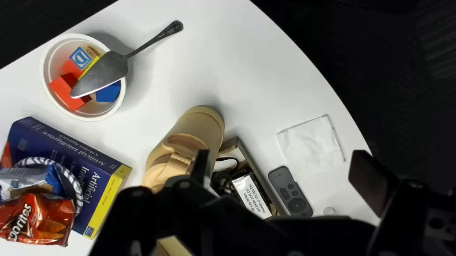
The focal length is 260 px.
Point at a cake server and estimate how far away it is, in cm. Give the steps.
Location: (107, 69)
Opposite edges: (70, 91), (182, 24)
Size in pixels = sqrt((182 - 70)**2 + (91 - 24)**2) = 131 px
True size ~ 22.4 cm
Distance from the camera = focal length * true size / size in pixels = 260 * 22.4 / 131 = 44.5 cm
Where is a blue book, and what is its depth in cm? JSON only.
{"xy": [93, 170], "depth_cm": 53.4}
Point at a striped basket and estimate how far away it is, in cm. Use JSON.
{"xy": [75, 184], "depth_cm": 50.9}
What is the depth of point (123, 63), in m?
0.44
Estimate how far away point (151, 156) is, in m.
0.33
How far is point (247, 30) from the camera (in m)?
0.47
